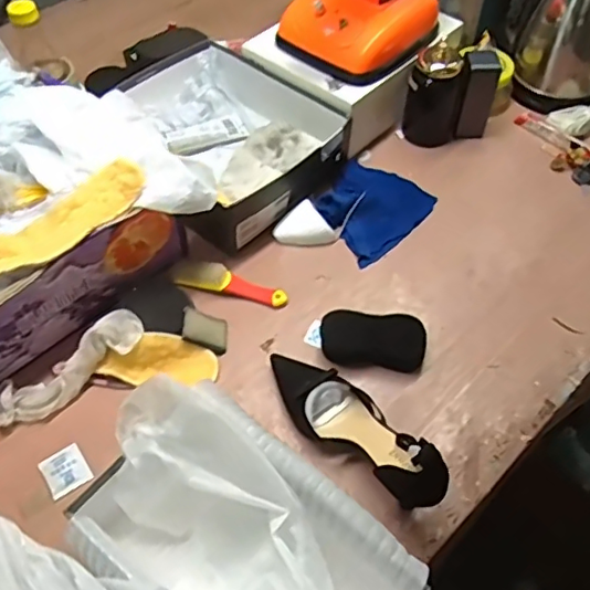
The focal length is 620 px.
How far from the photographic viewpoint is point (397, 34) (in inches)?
37.02

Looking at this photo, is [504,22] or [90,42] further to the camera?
[90,42]

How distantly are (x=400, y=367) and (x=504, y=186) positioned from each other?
1.216 ft

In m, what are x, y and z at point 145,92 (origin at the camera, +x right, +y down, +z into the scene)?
(-0.226, -0.306, 0.935)

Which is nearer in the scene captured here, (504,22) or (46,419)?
(46,419)

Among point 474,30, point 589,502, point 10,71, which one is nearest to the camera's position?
point 10,71

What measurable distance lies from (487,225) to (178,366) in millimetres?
487

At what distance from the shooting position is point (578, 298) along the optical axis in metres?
0.826

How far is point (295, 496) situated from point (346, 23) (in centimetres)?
65.7

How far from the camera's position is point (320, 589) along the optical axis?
0.563m

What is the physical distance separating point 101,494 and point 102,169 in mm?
365

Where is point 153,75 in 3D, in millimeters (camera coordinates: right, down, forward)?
(-216, -334, 944)

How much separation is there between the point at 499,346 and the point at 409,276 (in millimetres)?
154

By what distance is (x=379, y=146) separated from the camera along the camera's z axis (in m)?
0.978

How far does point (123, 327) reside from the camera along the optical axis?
73.7 cm

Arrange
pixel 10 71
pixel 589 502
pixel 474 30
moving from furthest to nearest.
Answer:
pixel 474 30
pixel 589 502
pixel 10 71

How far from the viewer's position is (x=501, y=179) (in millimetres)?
952

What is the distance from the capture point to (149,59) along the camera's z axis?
980 millimetres

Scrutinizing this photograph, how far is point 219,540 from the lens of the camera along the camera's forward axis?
2.006 ft

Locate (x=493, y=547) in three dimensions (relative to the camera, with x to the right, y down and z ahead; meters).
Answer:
(0.382, 0.487, 1.196)

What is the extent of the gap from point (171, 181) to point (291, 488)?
0.366 metres

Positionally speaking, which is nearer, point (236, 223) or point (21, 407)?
point (21, 407)

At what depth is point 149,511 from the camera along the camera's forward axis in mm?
611
